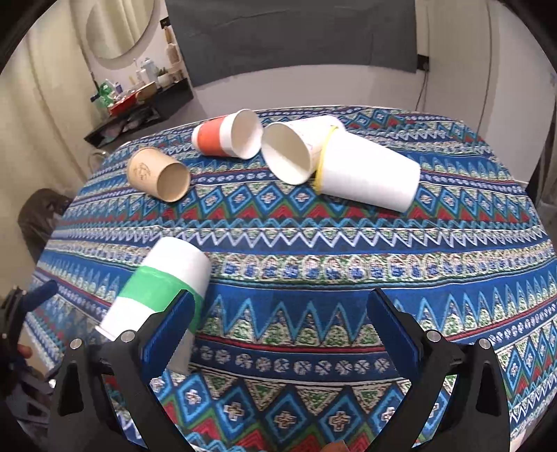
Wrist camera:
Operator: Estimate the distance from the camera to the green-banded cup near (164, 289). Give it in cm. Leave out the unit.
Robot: 11.9
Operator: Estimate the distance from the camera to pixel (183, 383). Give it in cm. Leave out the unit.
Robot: 12.6
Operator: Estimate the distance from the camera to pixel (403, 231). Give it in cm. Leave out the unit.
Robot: 18.1
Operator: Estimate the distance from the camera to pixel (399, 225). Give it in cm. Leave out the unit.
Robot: 18.7
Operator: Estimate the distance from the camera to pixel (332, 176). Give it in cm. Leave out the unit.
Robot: 17.8
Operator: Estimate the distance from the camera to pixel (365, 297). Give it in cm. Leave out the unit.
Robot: 15.2
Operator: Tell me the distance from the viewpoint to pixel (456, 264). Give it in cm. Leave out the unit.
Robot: 14.9
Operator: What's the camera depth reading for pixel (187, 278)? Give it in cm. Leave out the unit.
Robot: 13.5
